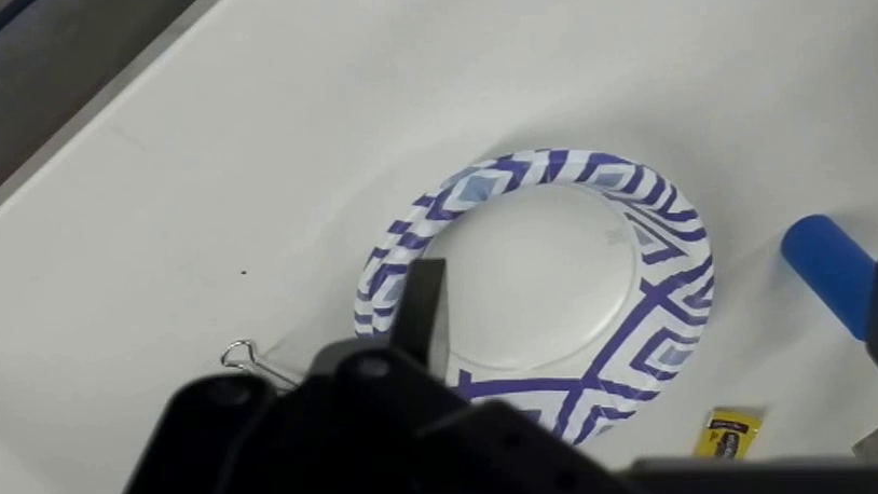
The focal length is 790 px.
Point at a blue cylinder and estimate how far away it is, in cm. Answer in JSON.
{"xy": [825, 264], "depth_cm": 35.9}
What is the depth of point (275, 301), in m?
0.340
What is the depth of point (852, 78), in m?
0.350
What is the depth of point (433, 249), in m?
0.341
